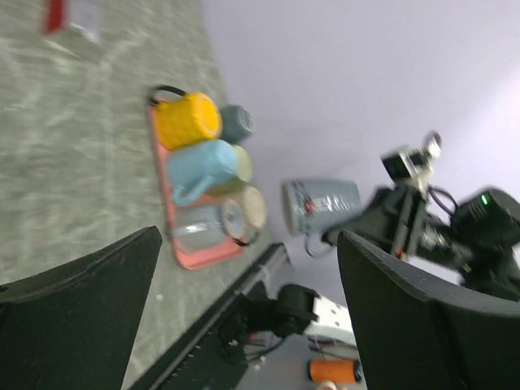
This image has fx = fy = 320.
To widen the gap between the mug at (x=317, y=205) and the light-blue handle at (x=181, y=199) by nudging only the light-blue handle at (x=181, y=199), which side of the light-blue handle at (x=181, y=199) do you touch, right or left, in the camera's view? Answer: right
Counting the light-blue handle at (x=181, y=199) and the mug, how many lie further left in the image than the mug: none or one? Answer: one
